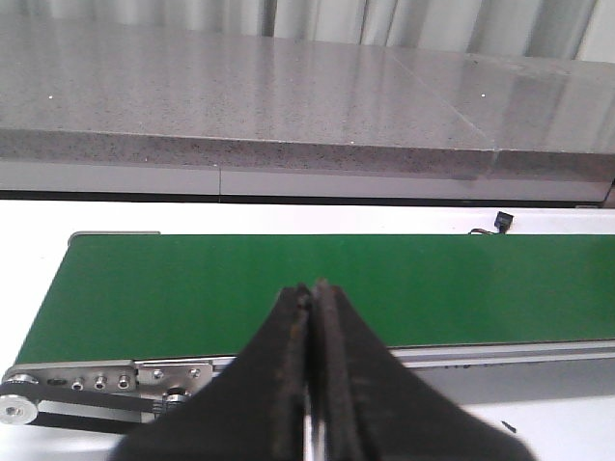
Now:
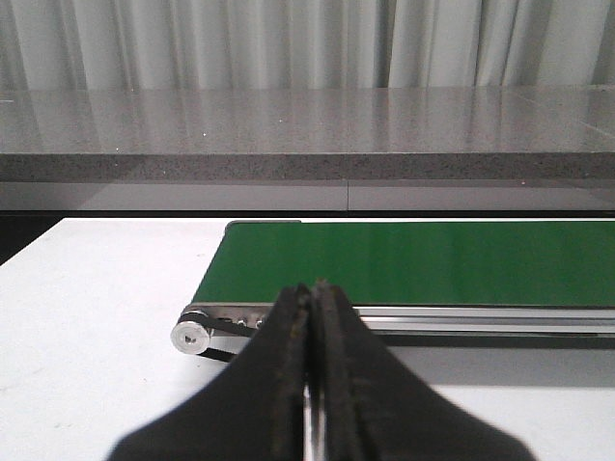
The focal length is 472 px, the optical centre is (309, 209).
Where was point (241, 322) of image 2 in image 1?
[78, 385]
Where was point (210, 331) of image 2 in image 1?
[38, 403]
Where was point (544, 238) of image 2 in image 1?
[401, 257]
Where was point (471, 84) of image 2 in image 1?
[357, 41]
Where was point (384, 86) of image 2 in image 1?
[270, 34]
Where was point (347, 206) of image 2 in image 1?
[217, 191]
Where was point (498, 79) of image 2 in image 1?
[383, 38]
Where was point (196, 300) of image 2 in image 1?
[21, 361]
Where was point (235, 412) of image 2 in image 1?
on the gripper
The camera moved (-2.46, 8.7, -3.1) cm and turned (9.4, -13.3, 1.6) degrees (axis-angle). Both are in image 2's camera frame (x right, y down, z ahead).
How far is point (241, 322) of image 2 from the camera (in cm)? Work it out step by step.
In image 1: (78, 385)
Lens distortion: small
Corrected for the turn = (78, 385) rotated by (-9.4, 13.3, -1.6) degrees = (196, 466)
Parallax in y = 466 - 322 = 144 px
Pixels from centre = 466 - 209 = 257 px
Depth = (focal length * move down - pixels from centre * move ahead) / parallax = (472 * 8.7 - 257 * (-3.1)) / 144 = (4106.4 - (-796.7)) / 144 = 4903.1 / 144 = 34.0 cm
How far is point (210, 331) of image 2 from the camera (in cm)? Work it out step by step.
In image 1: (38, 403)
Lens distortion: small
Corrected for the turn = (38, 403) rotated by (-9.4, 13.3, -1.6) degrees = (160, 482)
Parallax in y = 482 - 331 = 151 px
Pixels from centre = 482 - 209 = 273 px
Depth = (focal length * move down - pixels from centre * move ahead) / parallax = (472 * 8.7 - 273 * (-3.1)) / 151 = (4106.4 - (-846.3)) / 151 = 4952.7 / 151 = 32.8 cm
